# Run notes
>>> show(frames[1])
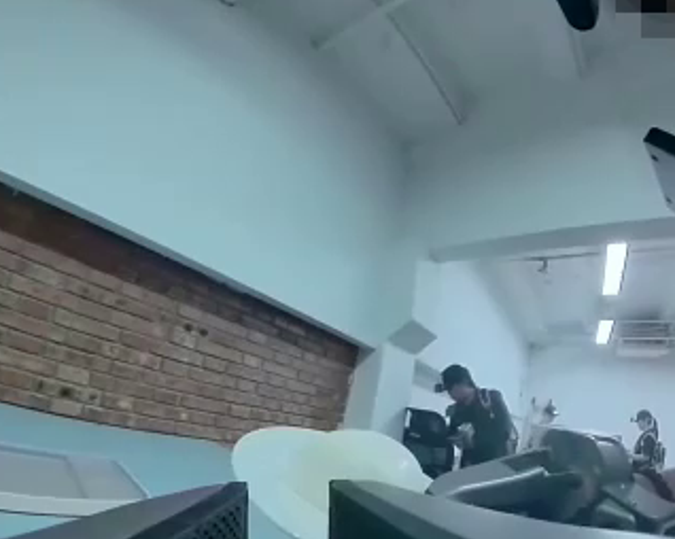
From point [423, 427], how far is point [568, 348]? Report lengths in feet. 13.7 feet.
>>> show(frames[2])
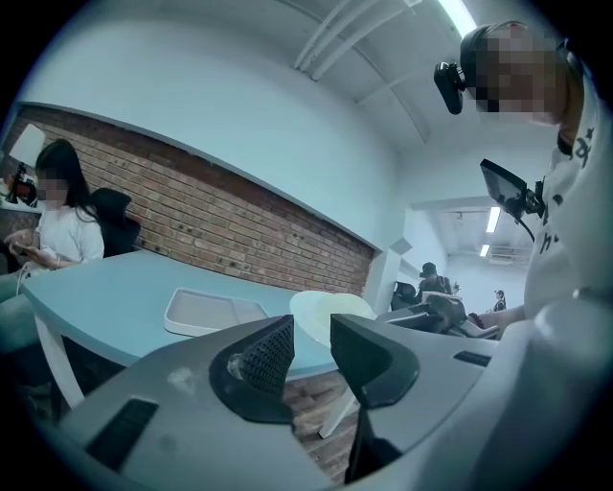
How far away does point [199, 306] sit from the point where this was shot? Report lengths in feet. 1.2 feet.
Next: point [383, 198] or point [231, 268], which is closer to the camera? Point [231, 268].
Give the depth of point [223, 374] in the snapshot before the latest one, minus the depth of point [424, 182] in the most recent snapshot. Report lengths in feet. -0.9 feet.
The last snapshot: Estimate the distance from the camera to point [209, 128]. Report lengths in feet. 2.1 feet.
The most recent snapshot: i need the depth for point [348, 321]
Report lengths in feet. 0.3 feet.
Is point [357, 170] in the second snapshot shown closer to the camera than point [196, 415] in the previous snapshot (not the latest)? No.
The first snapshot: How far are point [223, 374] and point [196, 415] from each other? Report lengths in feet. 0.7 feet.
